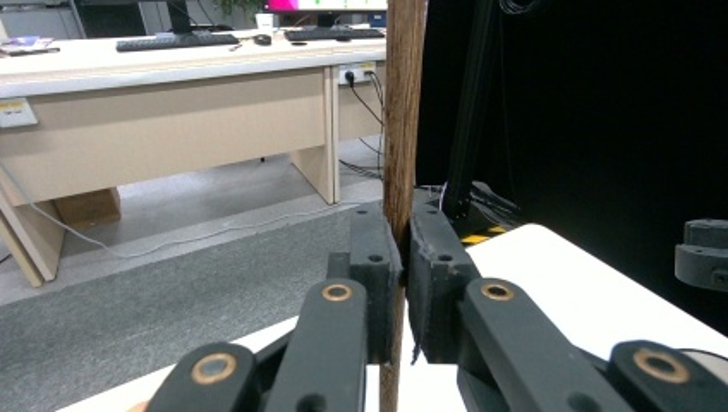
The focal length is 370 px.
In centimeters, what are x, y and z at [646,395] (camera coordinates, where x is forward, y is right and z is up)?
(5.0, 3.9, -2.6)

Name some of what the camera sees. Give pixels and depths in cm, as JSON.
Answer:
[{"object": "chopstick", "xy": [404, 112], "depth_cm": 8.9}]

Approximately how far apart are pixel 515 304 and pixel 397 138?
0.154 ft

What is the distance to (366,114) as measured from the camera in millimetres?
1701

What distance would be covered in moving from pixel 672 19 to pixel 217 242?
1666mm

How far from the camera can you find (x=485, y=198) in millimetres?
1701

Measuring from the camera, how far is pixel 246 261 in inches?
58.95

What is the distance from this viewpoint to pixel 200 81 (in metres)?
1.30

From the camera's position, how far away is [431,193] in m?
1.96

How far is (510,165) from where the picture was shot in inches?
58.61

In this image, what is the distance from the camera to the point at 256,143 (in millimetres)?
1539

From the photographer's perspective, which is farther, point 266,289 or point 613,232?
point 266,289

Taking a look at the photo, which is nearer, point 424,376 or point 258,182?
point 424,376

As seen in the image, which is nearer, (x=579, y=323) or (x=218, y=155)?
(x=579, y=323)

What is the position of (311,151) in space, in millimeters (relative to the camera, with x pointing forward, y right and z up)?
(1899, -254, 277)

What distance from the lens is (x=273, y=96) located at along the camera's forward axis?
1.47m

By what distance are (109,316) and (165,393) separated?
4.911 ft

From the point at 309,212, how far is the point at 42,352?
108.6cm
